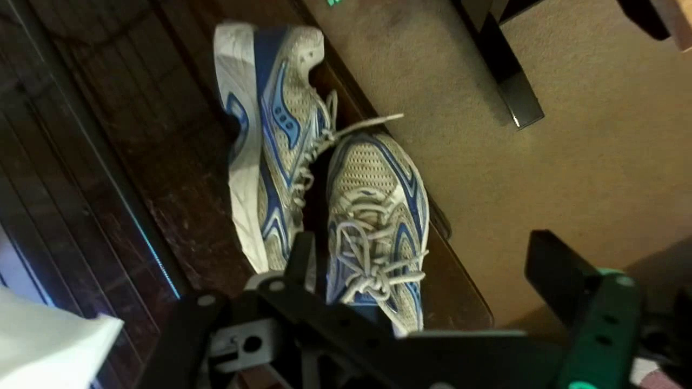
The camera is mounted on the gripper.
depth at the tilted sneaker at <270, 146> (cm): 39.0
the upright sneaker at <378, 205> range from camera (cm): 39.1
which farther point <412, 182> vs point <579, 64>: point <579, 64>
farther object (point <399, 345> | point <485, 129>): point <485, 129>
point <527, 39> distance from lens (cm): 112.5
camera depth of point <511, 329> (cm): 122.3
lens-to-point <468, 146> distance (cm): 119.0
